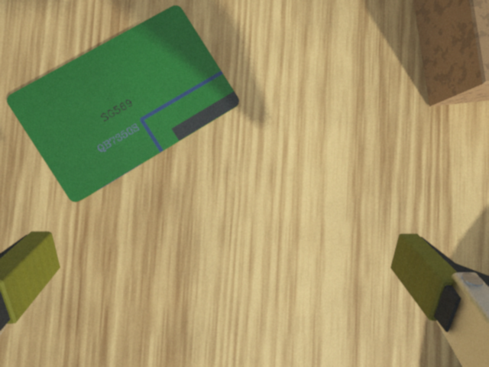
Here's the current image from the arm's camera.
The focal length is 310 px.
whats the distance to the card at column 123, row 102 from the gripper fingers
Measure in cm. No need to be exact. roughly 8 cm
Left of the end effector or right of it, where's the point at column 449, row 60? Should be right.
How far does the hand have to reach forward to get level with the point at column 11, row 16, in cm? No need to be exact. The point at column 11, row 16 is 7 cm ahead.
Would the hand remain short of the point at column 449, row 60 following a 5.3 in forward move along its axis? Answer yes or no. no
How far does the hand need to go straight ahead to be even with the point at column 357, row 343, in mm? Something like 16 mm.
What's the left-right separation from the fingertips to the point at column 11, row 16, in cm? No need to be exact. 9 cm to the left, approximately.
